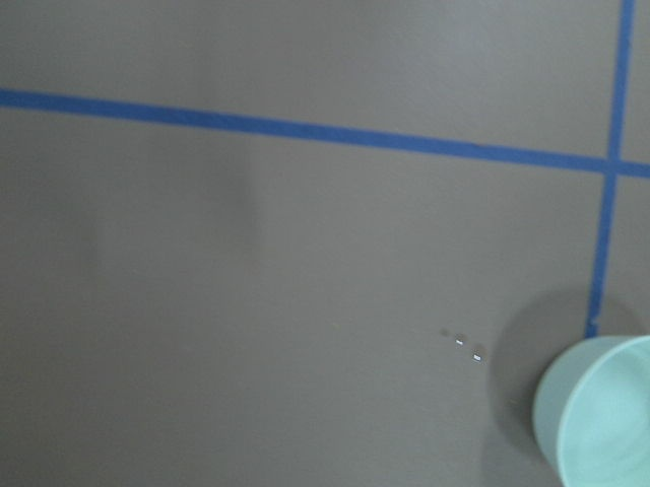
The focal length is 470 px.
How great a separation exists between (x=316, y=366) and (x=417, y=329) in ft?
0.21

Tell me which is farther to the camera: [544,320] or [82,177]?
[544,320]

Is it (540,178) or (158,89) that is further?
(540,178)

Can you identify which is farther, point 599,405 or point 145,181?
point 599,405

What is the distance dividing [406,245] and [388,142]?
0.06m

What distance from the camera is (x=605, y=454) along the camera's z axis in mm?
295

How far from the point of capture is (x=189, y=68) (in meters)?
0.25

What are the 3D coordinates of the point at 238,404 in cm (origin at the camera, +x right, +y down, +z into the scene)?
(-4.9, 9.0, 26.6)

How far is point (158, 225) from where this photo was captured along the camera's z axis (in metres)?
0.26

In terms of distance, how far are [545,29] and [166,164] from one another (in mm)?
227

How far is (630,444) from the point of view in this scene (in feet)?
0.97

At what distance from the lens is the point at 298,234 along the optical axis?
26.3 centimetres

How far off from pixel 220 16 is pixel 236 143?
67 mm

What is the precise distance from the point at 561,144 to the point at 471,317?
114 mm

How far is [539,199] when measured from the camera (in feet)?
0.91

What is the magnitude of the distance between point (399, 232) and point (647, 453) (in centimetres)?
21.7

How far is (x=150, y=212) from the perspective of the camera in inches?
9.99

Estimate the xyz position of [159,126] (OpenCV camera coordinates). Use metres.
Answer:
(-0.088, -0.064, 0.252)

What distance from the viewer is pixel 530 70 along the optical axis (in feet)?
0.89

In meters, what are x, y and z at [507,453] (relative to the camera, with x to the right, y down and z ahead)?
(0.112, 0.128, 0.289)

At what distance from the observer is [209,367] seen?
0.26 meters
